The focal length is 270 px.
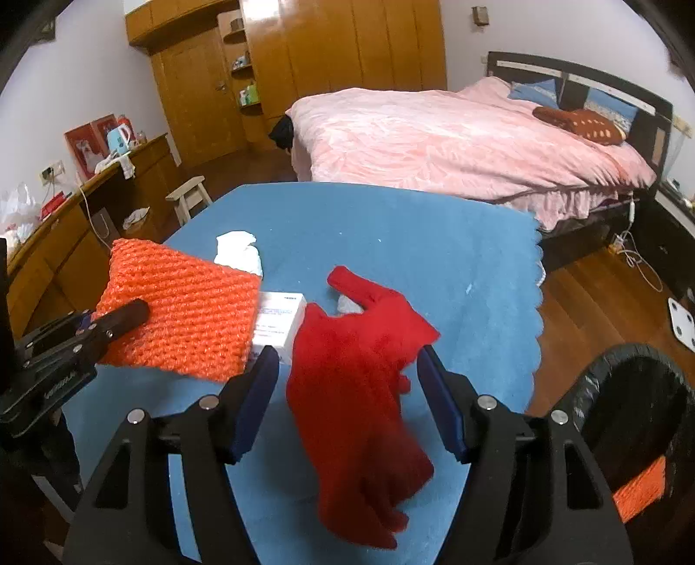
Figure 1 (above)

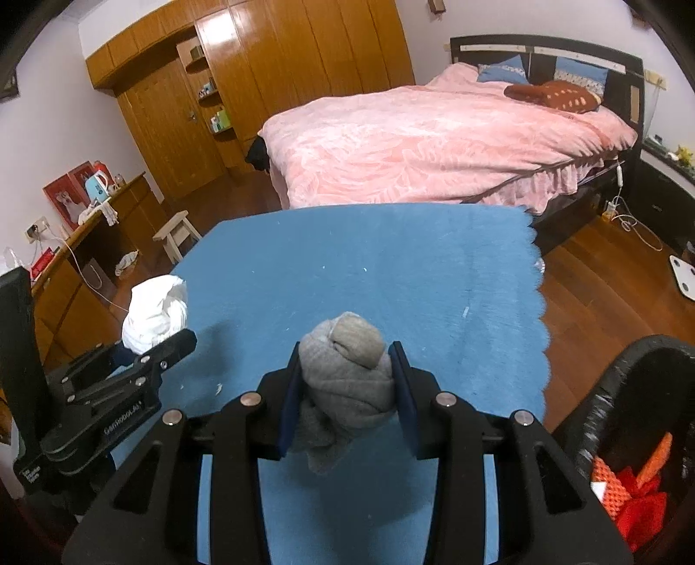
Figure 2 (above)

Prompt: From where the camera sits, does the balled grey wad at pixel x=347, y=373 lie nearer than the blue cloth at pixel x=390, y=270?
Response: yes

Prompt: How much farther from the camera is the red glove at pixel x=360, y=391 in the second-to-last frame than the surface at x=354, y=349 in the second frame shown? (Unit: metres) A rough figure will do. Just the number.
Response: 0.04

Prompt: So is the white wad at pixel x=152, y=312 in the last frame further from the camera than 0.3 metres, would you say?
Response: no

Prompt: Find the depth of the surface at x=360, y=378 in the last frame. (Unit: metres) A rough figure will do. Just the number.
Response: 0.09

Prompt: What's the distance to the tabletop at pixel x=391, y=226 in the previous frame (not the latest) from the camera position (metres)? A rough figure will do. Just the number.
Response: 0.34

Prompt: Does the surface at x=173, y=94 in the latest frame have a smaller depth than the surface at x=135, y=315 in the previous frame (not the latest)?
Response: no

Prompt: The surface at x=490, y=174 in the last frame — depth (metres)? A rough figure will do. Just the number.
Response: 0.55

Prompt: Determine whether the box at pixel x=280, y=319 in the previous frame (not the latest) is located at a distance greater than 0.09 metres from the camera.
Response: yes

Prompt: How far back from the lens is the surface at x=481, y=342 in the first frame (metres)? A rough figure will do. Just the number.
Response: 0.21

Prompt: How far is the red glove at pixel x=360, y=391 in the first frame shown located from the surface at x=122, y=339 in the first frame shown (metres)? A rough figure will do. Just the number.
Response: 0.17

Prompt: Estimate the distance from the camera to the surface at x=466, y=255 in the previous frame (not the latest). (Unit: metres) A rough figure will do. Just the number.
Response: 0.28

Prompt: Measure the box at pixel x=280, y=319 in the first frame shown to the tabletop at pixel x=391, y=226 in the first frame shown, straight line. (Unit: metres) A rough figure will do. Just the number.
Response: 0.20

